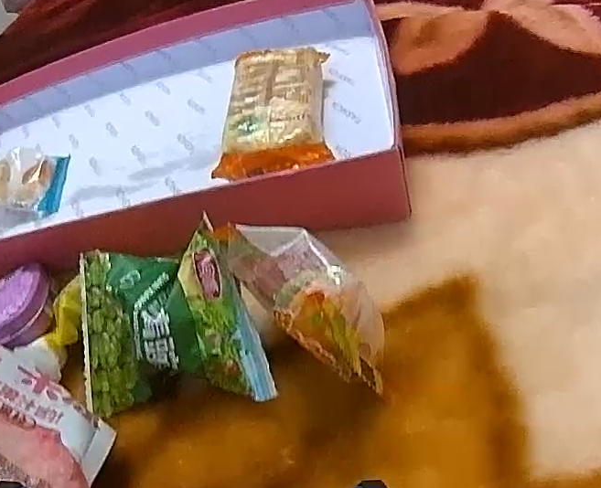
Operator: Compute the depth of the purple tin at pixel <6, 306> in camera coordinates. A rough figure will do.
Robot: 20 cm
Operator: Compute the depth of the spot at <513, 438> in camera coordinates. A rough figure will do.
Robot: 14 cm
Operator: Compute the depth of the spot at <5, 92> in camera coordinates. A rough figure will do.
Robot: 35 cm
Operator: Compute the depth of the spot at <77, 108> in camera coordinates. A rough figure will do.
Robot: 35 cm
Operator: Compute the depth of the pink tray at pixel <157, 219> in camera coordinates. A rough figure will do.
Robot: 20 cm
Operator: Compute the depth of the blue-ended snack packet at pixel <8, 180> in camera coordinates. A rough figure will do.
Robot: 27 cm
